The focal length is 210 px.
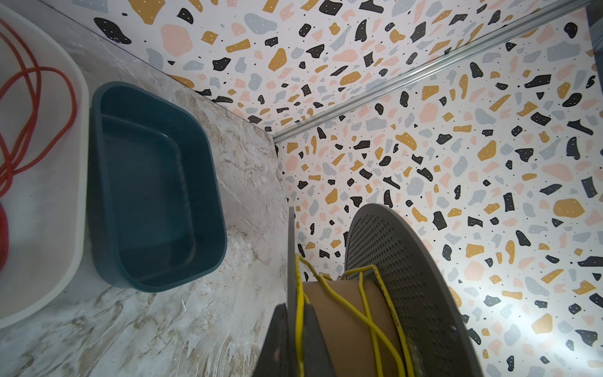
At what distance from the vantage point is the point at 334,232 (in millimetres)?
817

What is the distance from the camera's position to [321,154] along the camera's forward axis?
825mm

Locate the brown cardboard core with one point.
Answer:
(339, 313)

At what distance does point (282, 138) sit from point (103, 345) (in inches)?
29.11

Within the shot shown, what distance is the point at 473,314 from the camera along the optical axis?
2.251 feet

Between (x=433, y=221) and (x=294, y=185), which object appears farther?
(x=294, y=185)

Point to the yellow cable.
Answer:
[300, 313]

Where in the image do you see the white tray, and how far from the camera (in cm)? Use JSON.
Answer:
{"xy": [49, 244], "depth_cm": 19.4}

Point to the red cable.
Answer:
(74, 104)

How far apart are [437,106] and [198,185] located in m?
0.759

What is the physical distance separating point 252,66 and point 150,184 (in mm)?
332

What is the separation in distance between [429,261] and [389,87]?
77.1 centimetres

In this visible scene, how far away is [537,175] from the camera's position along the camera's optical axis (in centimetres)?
63.2

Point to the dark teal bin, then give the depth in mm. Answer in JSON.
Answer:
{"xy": [156, 182], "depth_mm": 334}

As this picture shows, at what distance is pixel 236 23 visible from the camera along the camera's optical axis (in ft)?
1.242

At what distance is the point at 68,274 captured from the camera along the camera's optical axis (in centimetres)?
17.5

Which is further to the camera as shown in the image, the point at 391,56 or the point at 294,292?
the point at 391,56

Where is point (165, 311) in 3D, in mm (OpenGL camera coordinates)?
(-188, -150, -302)

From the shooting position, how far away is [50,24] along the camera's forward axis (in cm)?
26.6

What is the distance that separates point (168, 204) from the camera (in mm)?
343

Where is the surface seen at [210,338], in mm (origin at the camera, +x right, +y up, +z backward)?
(-147, -219, -356)

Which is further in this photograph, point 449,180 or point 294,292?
point 449,180
